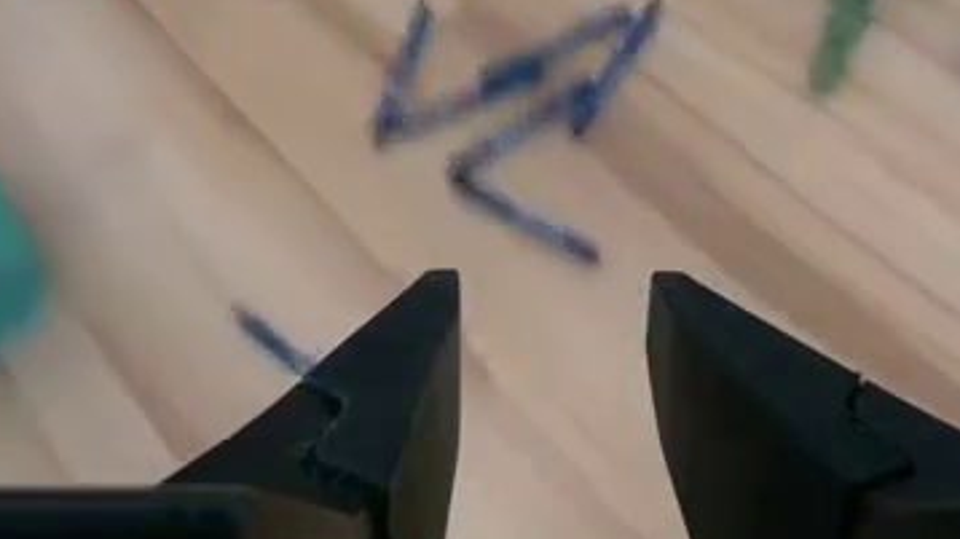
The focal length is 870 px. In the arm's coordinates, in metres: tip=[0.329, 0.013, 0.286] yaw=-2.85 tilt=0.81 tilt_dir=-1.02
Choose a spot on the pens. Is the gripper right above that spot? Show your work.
Pens: pixel (513, 76)
Where the gripper would land: (689, 470)
Offset right in the picture ≈ -0.073 m
Offset up in the picture ≈ 0.197 m
Picture right, in the arm's axes = (cos(yaw), sin(yaw)) = (cos(-2.85), sin(-2.85)) = (-0.958, -0.287)
Picture up, in the arm's axes = (-sin(yaw), cos(yaw)) = (0.287, -0.958)
Move = offset right × picture right + offset up × picture up = -0.073 × (-0.958, -0.287) + 0.197 × (0.287, -0.958) = (0.126, -0.168) m
New position = tip + move = (0.329, 0.013) + (0.126, -0.168) = (0.455, -0.155) m
Length of the move = √(0.126² + (-0.168)²) = 0.210 m
Lined up (within 0.02 m)? 0.210 ≥ 0.02, so no
